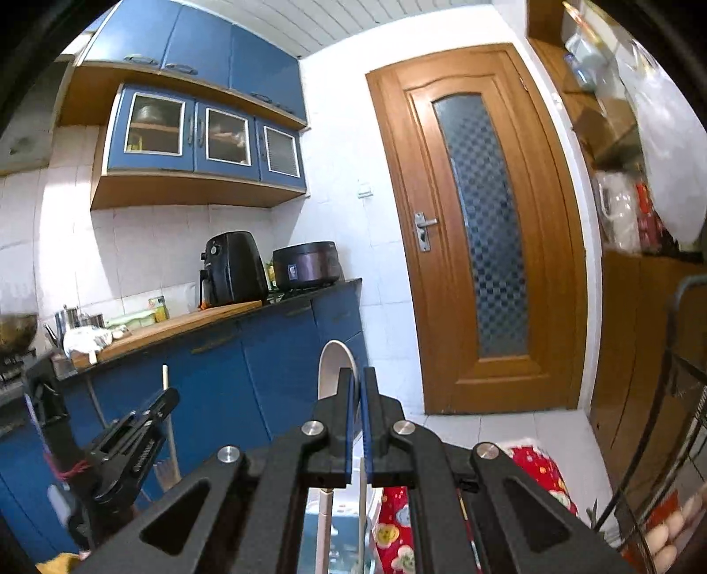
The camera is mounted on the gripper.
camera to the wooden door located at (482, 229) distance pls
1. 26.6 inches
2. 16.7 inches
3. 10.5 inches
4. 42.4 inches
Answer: 4. 42.4 inches
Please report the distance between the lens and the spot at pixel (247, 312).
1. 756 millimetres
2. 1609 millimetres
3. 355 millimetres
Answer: 1. 756 millimetres
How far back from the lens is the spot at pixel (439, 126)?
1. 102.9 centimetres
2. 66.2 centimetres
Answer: 1. 102.9 centimetres
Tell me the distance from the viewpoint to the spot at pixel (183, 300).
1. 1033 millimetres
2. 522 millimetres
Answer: 1. 1033 millimetres
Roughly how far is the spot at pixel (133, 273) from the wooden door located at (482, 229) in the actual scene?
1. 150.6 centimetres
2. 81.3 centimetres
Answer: 1. 150.6 centimetres
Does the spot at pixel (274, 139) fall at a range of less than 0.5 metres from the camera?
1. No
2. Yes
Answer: 1. No
